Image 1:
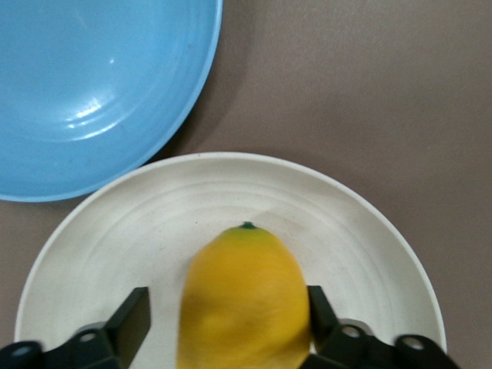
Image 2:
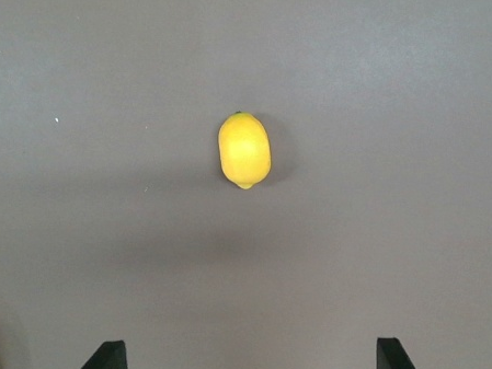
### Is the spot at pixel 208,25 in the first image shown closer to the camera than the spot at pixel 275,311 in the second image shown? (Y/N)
Y

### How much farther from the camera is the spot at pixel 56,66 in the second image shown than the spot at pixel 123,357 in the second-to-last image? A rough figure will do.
0.44 m

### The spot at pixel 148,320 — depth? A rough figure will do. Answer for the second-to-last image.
0.15 m

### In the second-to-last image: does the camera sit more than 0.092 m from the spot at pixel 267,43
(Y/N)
Y

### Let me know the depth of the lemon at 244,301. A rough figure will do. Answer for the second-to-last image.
0.12 m

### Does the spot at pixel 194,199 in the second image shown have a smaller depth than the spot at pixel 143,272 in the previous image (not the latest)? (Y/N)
N

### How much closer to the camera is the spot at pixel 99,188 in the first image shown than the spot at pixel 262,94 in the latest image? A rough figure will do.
0.40 m

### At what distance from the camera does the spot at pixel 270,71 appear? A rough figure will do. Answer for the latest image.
0.53 m

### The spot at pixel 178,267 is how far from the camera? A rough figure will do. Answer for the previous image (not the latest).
0.17 m

